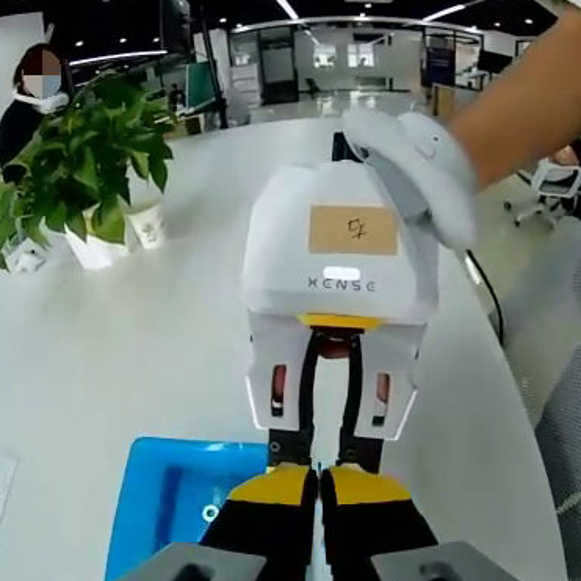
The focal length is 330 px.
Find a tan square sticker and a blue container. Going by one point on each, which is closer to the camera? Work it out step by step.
Tan square sticker: at (339, 229), depth: about 9.4 cm
Blue container: at (179, 481), depth: about 24.8 cm
Comparison: 9.4 < 24.8
Closer: tan square sticker
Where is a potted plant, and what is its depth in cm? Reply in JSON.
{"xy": [64, 184], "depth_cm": 37.7}
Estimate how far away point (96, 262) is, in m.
0.52
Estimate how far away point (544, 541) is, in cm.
17.7
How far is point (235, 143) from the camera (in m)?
1.12
